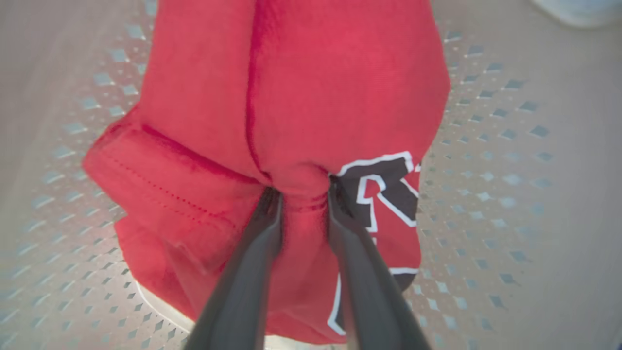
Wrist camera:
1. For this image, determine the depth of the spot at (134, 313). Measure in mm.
It's roughly 179 millimetres from the lens.
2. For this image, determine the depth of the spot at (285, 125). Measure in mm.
It's roughly 79 millimetres from the lens.
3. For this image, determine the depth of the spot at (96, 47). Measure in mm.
It's roughly 102 millimetres from the lens.
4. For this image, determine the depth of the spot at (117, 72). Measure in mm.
It's roughly 118 millimetres from the lens.
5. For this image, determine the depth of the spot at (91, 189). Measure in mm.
It's roughly 141 millimetres from the lens.
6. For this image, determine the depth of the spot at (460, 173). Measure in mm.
It's roughly 133 millimetres from the lens.
